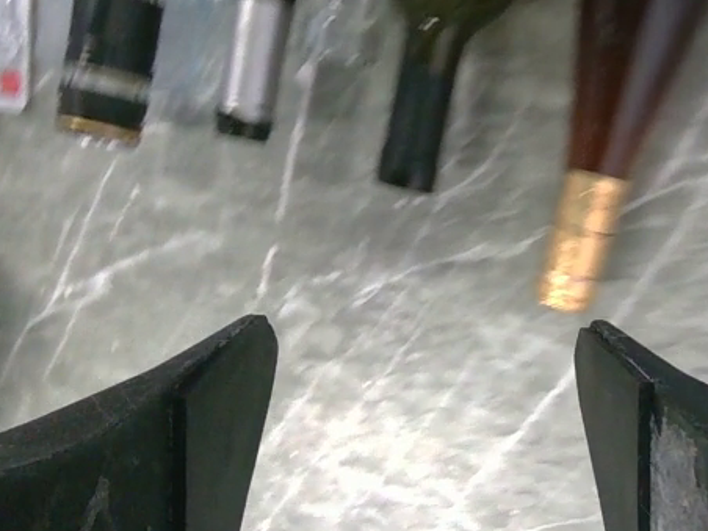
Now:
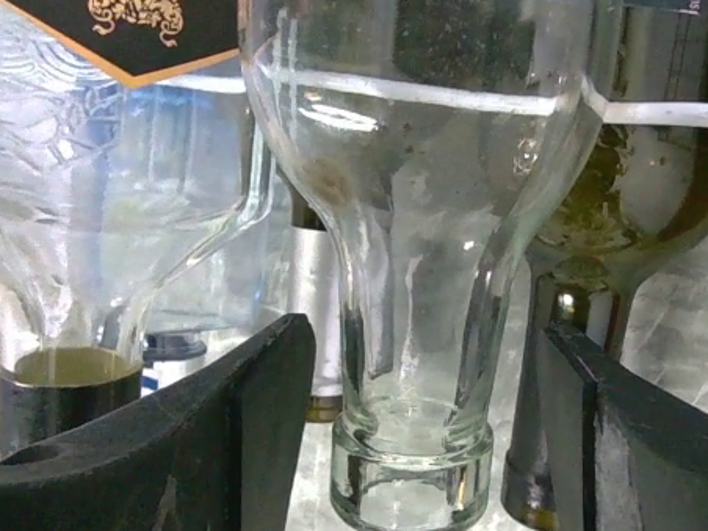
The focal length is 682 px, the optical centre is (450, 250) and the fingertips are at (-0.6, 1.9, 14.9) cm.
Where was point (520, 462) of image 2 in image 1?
[394, 146]
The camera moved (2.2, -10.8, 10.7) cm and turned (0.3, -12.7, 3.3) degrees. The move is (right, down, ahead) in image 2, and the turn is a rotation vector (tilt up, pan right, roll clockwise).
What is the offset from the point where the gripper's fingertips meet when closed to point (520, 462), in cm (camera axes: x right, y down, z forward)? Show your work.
Match in image 1: (394, 146)
Lens distortion: small
Corrected for the turn = (394, 146) rotated by (-0.3, 12.7, -3.3) degrees = (540, 148)
Shift in y = 148 - 462 = -314 px
Pixels from centre = 148 - 250 = -102 px
Depth = (focal length · move down - pixels from centre · move ahead) / shift = (682 · (-10.8) - (-102) · 10.7) / (-314) = (-7365.6 - (-1091.4)) / (-314) = -6274.2 / (-314) = 20.0 cm
Right of the camera = (x - centre x) · depth / focal length = (520 - 450) · 20.0 / 682 = 2.1 cm
Down from the camera = (y - centre y) · depth / focal length = (462 - 250) · 20.0 / 682 = 6.2 cm
Offset = (right, down, depth) - fingertips = (2.1, 6.2, 20.0) - (-0.6, 1.9, 14.9) = (2.7, 4.3, 5.1) cm
Is that point where the fingertips would close? no
